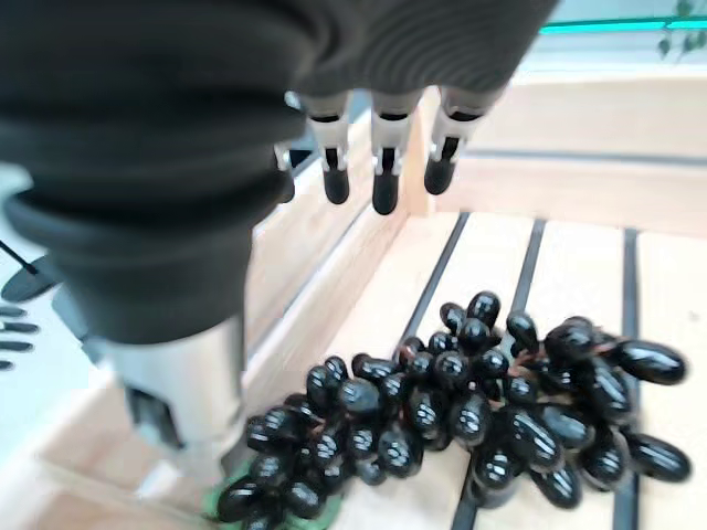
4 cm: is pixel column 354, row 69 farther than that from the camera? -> yes
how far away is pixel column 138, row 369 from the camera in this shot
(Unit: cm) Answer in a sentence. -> As far as I can tell, pixel column 138, row 369 is 7.3 cm from the camera.
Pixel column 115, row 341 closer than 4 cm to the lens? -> no
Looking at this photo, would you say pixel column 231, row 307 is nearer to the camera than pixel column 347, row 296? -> yes
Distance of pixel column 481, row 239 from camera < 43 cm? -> yes
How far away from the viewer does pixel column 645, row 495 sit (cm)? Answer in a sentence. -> Pixel column 645, row 495 is at a depth of 16.6 cm.
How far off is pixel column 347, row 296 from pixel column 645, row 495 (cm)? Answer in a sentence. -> Between pixel column 645, row 495 and pixel column 347, row 296, the distance is 22.1 cm.
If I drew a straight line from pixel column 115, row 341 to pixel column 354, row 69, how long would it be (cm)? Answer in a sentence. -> As the crow flies, pixel column 115, row 341 to pixel column 354, row 69 is 7.1 cm.
